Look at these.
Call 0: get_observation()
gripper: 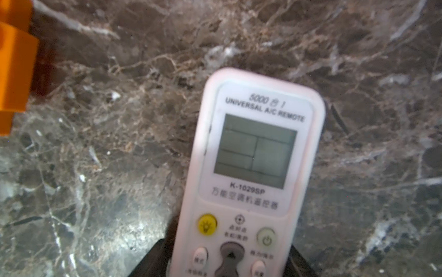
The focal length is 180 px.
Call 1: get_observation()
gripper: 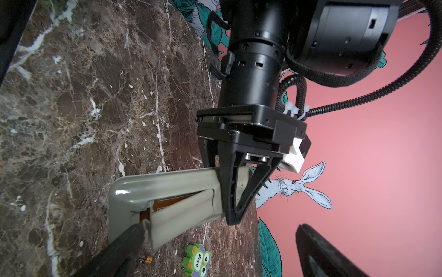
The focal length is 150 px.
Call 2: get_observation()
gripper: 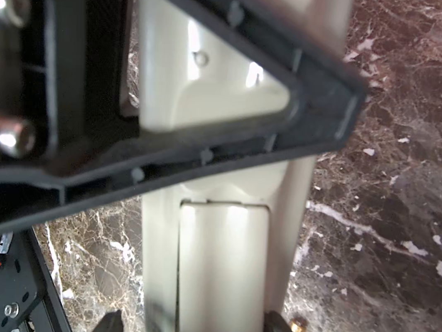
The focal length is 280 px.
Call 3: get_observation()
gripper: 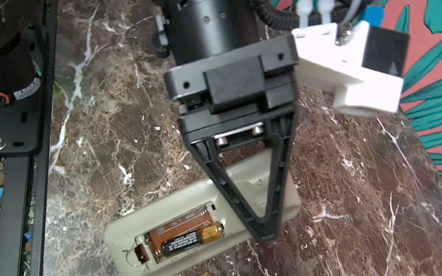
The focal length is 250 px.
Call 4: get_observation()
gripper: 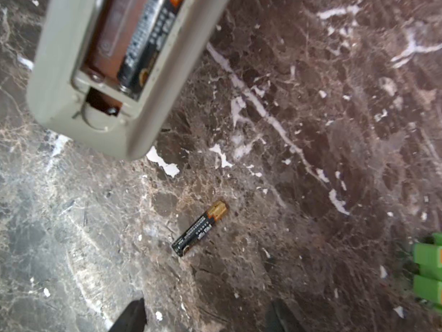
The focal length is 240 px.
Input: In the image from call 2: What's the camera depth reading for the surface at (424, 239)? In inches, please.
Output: 7.1 inches
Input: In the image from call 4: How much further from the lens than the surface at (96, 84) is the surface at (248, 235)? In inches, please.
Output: 3.5 inches
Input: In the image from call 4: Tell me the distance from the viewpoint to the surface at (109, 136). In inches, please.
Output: 3.6 inches
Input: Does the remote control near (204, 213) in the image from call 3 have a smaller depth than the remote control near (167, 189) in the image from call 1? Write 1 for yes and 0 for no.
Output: 0
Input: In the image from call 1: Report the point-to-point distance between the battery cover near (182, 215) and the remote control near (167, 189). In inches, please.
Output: 0.9 inches
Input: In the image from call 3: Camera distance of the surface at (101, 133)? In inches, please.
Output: 13.0 inches
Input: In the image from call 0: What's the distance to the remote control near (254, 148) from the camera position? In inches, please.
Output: 2.8 inches
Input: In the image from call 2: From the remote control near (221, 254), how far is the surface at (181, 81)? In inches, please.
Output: 1.7 inches
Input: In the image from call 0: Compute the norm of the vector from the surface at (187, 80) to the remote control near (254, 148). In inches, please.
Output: 1.9 inches
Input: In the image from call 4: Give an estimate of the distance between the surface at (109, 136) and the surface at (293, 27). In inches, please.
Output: 6.9 inches
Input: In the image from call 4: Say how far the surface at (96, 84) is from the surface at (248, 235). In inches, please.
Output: 5.2 inches
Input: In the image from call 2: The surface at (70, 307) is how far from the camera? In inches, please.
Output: 9.8 inches
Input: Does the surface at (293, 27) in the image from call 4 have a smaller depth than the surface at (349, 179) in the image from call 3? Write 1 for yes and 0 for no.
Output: 1
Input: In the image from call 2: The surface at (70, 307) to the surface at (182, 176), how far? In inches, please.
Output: 10.4 inches
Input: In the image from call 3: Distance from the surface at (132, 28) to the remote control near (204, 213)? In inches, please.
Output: 15.5 inches
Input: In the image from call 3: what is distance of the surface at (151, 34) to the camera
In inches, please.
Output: 18.0 inches
